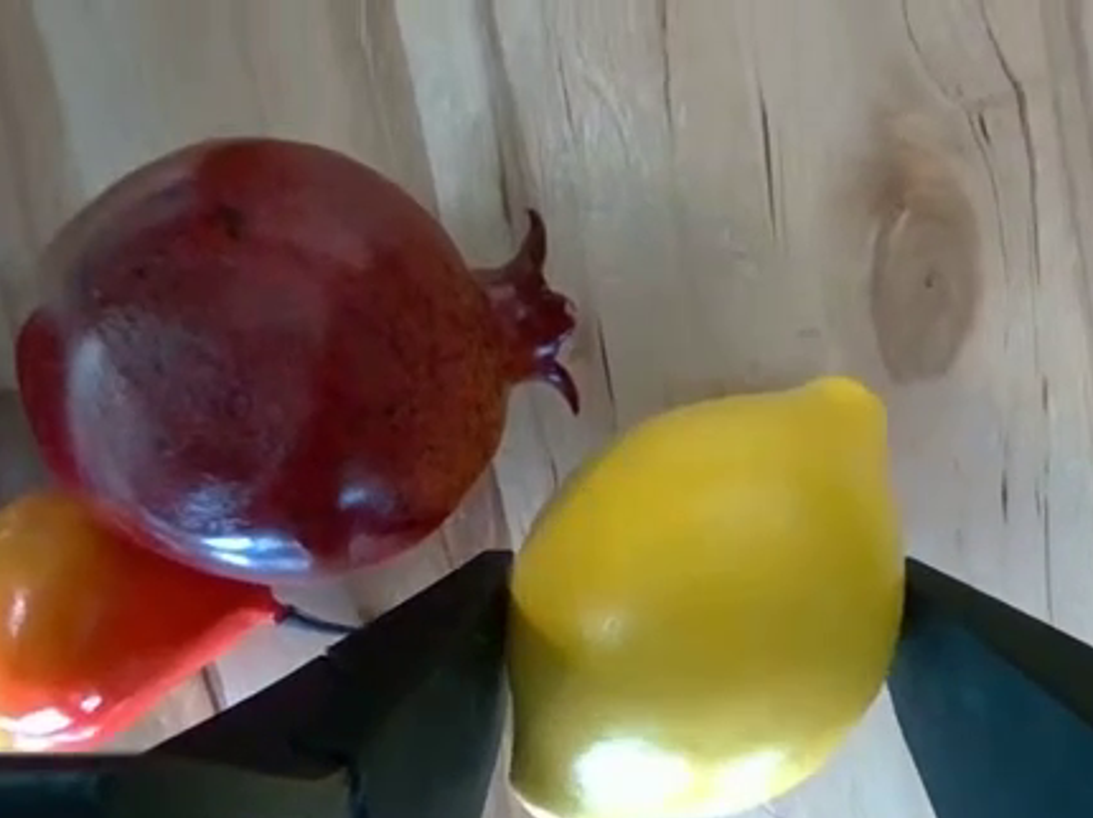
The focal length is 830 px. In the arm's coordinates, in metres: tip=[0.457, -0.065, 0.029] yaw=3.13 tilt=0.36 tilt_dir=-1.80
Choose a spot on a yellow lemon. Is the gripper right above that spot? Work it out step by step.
Yellow lemon: at (705, 605)
Where the gripper would land: (704, 607)
Error right in the image: about -0.005 m
Error up in the image: about 0.005 m
Image right, in the arm's axes = (cos(yaw), sin(yaw)) = (cos(3.13), sin(3.13)) = (-1.000, 0.012)
Image up, in the arm's axes = (-sin(yaw), cos(yaw)) = (-0.012, -1.000)
Move = error right * image right + error up * image up = -0.005 * (-1.000, 0.012) + 0.005 * (-0.012, -1.000) = (0.005, -0.005) m
Goal = tip + move = (0.457, -0.065) + (0.005, -0.005) = (0.462, -0.070) m
Distance to move = sqrt(0.005^2 + (-0.005)^2) = 0.007 m
Lined up (within 0.02 m)? 0.007 < 0.02, so yes
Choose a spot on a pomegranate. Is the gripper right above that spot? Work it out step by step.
Pomegranate: at (270, 359)
Where the gripper would land: (704, 607)
Error right in the image: about -0.044 m
Error up in the image: about 0.028 m
Image right, in the arm's axes = (cos(yaw), sin(yaw)) = (cos(3.13), sin(3.13)) = (-1.000, 0.012)
Image up, in the arm's axes = (-sin(yaw), cos(yaw)) = (-0.012, -1.000)
Move = error right * image right + error up * image up = -0.044 * (-1.000, 0.012) + 0.028 * (-0.012, -1.000) = (0.044, -0.029) m
Goal = tip + move = (0.457, -0.065) + (0.044, -0.029) = (0.501, -0.094) m
Distance to move = sqrt(0.044^2 + (-0.029)^2) = 0.053 m
Lined up (within 0.02 m)? 0.053 >= 0.02, so no
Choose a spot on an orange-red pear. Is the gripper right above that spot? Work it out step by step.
Orange-red pear: at (52, 638)
Where the gripper would land: (704, 607)
Error right in the image: about -0.073 m
Error up in the image: about 0.001 m
Image right, in the arm's axes = (cos(yaw), sin(yaw)) = (cos(3.13), sin(3.13)) = (-1.000, 0.012)
Image up, in the arm's axes = (-sin(yaw), cos(yaw)) = (-0.012, -1.000)
Move = error right * image right + error up * image up = -0.073 * (-1.000, 0.012) + 0.001 * (-0.012, -1.000) = (0.073, -0.002) m
Goal = tip + move = (0.457, -0.065) + (0.073, -0.002) = (0.530, -0.067) m
Distance to move = sqrt(0.073^2 + (-0.002)^2) = 0.073 m
Lined up (within 0.02 m)? 0.073 >= 0.02, so no
